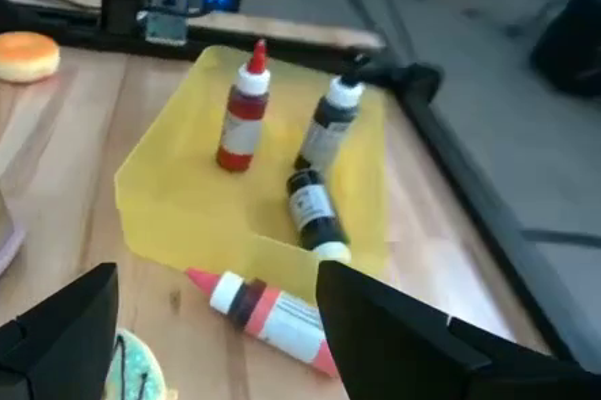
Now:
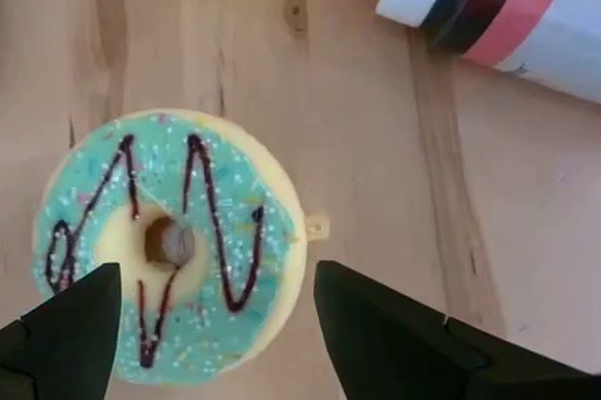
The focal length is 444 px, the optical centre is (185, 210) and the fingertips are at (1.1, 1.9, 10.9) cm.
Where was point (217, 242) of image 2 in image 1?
[122, 386]
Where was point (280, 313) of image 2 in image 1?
out of view
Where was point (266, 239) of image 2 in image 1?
[146, 388]
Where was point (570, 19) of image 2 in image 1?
[278, 317]
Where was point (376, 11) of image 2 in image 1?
[209, 305]
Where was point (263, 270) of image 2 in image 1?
out of view
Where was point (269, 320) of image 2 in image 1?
out of view
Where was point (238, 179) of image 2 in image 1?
[137, 357]
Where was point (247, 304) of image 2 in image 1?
out of view
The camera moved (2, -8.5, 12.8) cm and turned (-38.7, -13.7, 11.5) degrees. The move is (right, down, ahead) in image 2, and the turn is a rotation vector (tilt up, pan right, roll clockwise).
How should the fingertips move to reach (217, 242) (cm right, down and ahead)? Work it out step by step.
Same point in image 1: (122, 386)
Lens distortion: small
Corrected for the turn = (122, 386) rotated by (38.7, 13.7, -11.5) degrees = (237, 72)
Disparity in y = 72 - 242 = -170 px
Pixels from centre = 72 - 210 = -138 px
Depth = (focal length × move down - pixels from centre × move ahead) / disparity = (444 × (-8.5) - (-138) × 12.8) / (-170) = (-3774 - (-1766.4)) / (-170) = -2007.6 / (-170) = 11.8 cm
Right of the camera = (x - centre x) × depth / focal length = (217 - 185) × 11.8 / 444 = 0.9 cm
Down from the camera = (y - centre y) × depth / focal length = (242 - 210) × 11.8 / 444 = 0.9 cm
From the fingertips = (right, down, depth) - fingertips = (0.9, 0.9, 11.8) - (1.1, 1.9, 10.9) = (-0.2, -1.0, 0.9) cm
Would the fingertips close on that exact spot? maybe
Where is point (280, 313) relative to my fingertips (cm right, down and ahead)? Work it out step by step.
Same point in image 1: out of view, so can't triangulate
Depth ≈ 11.9 cm
Right of the camera = (x - centre x) × depth / focal length = (280 - 185) × 11.9 / 444 = 2.5 cm
Down from the camera = (y - centre y) × depth / focal length = (313 - 210) × 11.9 / 444 = 2.8 cm
From the fingertips = (right, down, depth) - fingertips = (2.5, 2.8, 11.9) - (1.1, 1.9, 10.9) = (1.4, 0.9, 1.0) cm
Would the fingertips close on that exact spot? maybe
